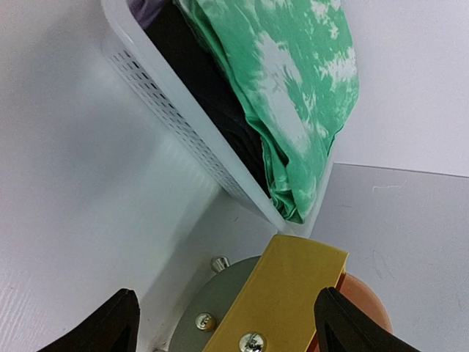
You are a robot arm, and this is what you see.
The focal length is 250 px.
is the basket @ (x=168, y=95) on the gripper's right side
No

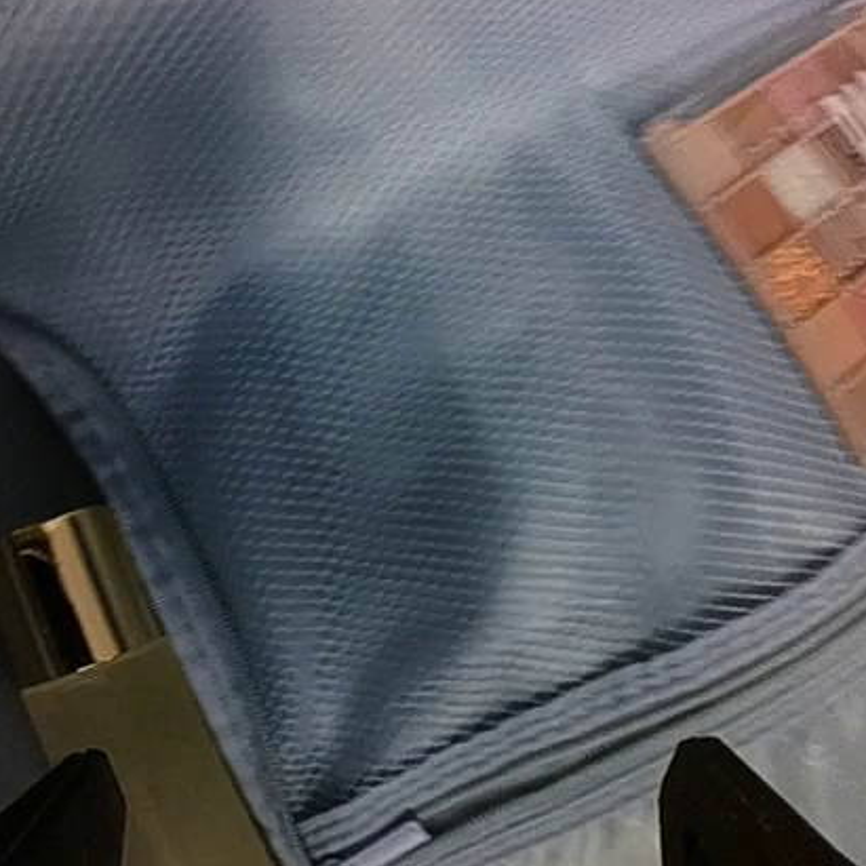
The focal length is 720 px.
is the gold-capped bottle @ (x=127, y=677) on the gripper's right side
No

